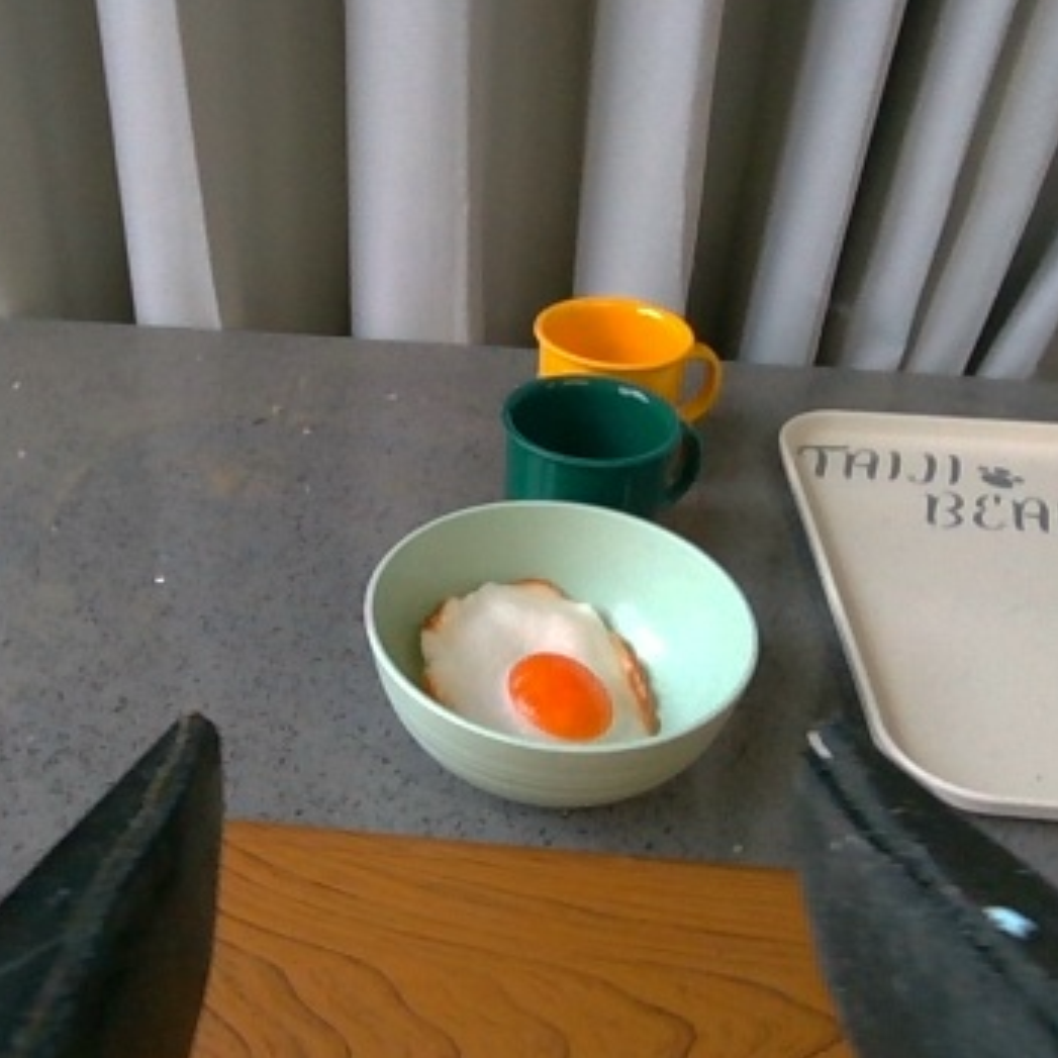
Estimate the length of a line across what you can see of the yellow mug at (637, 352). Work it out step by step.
Actual size ≈ 9.9 cm
Endpoints: (538, 321), (721, 378)
Size in the image = sqrt((721 - 538)^2 + (378 - 321)^2) = 192 px
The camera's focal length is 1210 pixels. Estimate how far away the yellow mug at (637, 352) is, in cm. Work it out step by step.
Depth = focal length * actual size / size in the image = 1210 * 9.9 / 192 = 62.4 cm
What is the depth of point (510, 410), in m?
0.507
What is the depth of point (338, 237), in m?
0.721
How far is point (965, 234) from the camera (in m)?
0.647
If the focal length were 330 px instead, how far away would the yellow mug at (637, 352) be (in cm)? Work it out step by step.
Depth = focal length * actual size / size in the image = 330 * 9.9 / 192 = 17.0 cm
